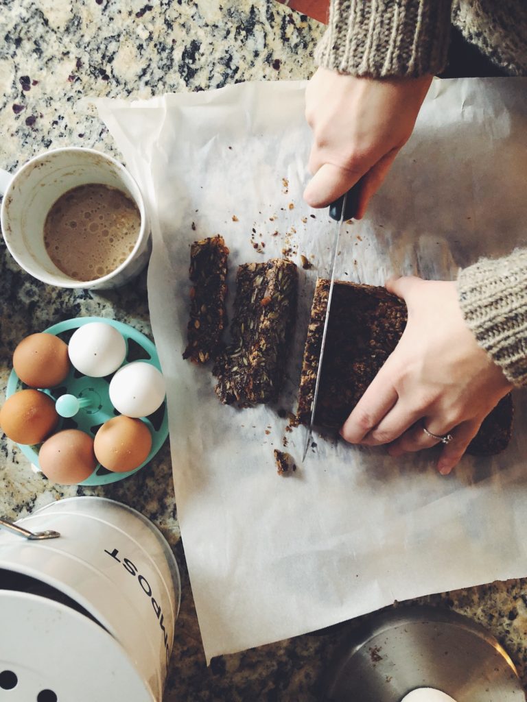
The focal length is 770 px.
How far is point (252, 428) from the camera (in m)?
0.602
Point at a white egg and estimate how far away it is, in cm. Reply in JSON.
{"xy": [97, 349], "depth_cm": 55.9}
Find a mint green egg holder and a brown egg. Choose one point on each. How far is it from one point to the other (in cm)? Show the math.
Mint green egg holder: at (98, 397), depth ~ 59.8 cm
Brown egg: at (122, 443), depth ~ 55.6 cm
Gap in the image plane ~ 4.1 cm
Depth gap = 59.8 - 55.6 = 4.2 cm
Distance = sqrt(gap in the image plane**2 + depth gap**2) = sqrt(4.1**2 + 4.2**2) = 5.9 cm
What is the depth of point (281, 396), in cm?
60.8
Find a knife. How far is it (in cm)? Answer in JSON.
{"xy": [340, 216], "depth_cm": 55.5}
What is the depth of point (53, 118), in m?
0.621
